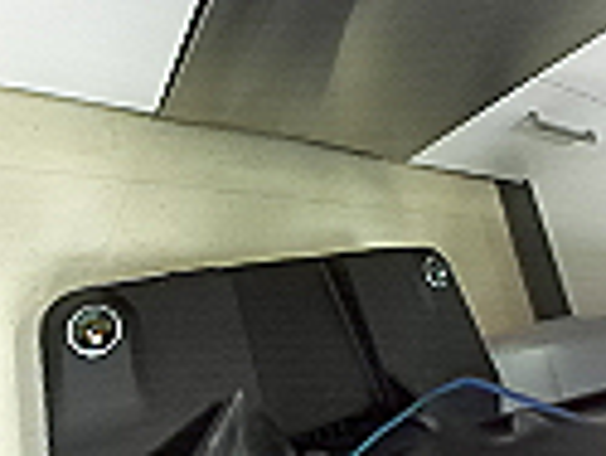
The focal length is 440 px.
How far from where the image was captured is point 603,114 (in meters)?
1.02

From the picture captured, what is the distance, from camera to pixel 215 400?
503mm

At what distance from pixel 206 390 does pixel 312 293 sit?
226mm

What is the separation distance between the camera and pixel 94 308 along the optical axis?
18.77 inches

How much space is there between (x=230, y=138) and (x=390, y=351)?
0.59 meters

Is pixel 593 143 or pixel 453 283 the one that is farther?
pixel 593 143

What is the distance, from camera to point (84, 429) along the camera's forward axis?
437mm

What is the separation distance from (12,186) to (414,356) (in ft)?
2.34

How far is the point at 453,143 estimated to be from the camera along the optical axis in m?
1.08

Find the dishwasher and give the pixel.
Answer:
[385, 60]

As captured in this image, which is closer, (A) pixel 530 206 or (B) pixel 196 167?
(B) pixel 196 167

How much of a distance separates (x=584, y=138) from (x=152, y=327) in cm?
107.2

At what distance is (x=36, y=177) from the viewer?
30.21 inches

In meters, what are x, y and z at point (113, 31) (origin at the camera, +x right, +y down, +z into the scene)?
(-0.273, -0.284, 0.638)

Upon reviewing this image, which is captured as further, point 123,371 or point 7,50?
point 7,50

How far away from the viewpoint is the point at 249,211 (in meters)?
0.95

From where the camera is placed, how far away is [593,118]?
3.408 ft

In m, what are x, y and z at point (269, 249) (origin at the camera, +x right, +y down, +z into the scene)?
(-0.072, 0.047, 0.938)
